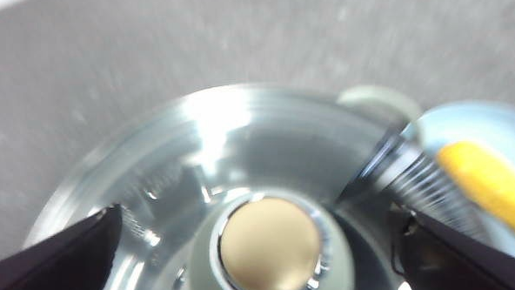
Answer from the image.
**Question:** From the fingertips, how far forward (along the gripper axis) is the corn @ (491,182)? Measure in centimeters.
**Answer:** 19.1 cm

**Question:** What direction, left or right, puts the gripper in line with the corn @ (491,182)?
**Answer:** right

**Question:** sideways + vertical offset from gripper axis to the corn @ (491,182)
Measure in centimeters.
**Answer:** right by 20.3 cm, then down by 8.7 cm

